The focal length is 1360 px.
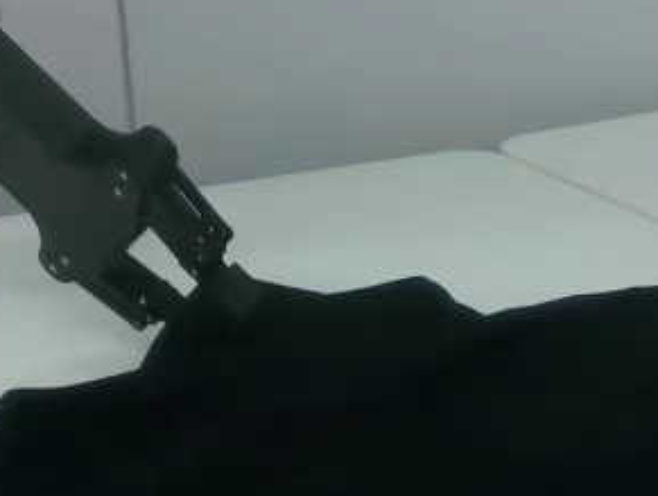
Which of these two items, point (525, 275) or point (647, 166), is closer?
point (525, 275)

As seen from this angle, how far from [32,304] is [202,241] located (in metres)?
0.123

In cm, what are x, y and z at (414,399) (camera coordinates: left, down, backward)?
(-3.2, 5.7, -50.8)

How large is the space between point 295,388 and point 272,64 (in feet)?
1.222

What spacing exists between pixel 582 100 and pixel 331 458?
0.518 metres

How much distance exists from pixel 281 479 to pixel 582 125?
0.507 metres

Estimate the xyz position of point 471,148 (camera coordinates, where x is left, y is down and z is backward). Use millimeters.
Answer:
(-94, -66, -914)

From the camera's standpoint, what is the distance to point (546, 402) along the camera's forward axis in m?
0.503

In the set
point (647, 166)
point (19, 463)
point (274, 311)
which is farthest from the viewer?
point (647, 166)

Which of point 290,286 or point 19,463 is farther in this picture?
point 290,286

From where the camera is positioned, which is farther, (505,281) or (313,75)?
(313,75)

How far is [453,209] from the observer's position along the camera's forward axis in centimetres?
74.1

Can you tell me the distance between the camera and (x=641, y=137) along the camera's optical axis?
0.863 metres

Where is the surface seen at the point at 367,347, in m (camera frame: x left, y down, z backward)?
(-0.016, 0.040, -0.553)

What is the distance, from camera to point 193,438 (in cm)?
48.3

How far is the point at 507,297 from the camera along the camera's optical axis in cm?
61.3

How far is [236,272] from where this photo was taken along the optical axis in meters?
0.567

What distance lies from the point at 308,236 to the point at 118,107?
0.614 feet

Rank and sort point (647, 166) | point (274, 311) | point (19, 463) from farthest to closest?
1. point (647, 166)
2. point (274, 311)
3. point (19, 463)

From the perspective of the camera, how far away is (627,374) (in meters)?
0.524

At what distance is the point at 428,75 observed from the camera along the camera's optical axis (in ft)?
2.907

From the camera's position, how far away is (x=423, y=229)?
710 millimetres

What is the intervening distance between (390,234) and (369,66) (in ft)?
0.651
